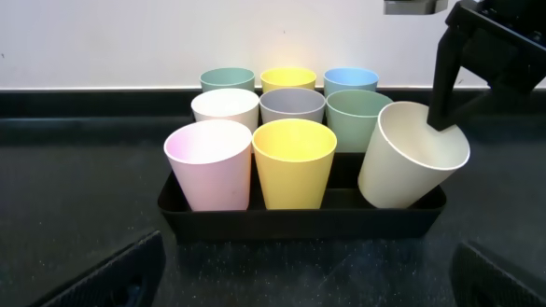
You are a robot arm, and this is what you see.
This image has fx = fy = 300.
Along the gripper's pointing direction, would the tray near 299,220 lie beyond a 310 mm advance? -> Nope.
So if I just push forward from here, do I pass within 40 mm of the tray near 299,220? -> Nope.
